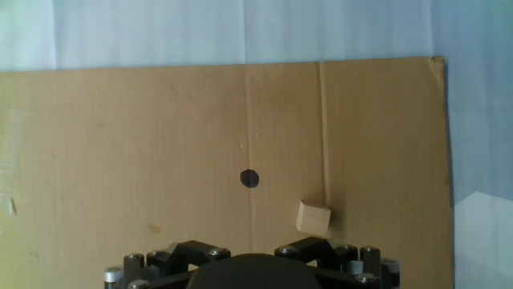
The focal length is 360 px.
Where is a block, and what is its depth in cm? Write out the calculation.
Location: (314, 213)
Opposite edges: (297, 216), (329, 221)
Apparent size = sqrt((329 - 297)**2 + (221 - 216)**2) = 32 px
Real size ~ 3.5 cm
Depth = focal length * real size / apparent size = 360 * 3.5 / 32 = 39.4 cm
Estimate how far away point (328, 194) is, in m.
0.416
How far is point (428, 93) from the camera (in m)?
0.420
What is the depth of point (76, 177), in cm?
41.1
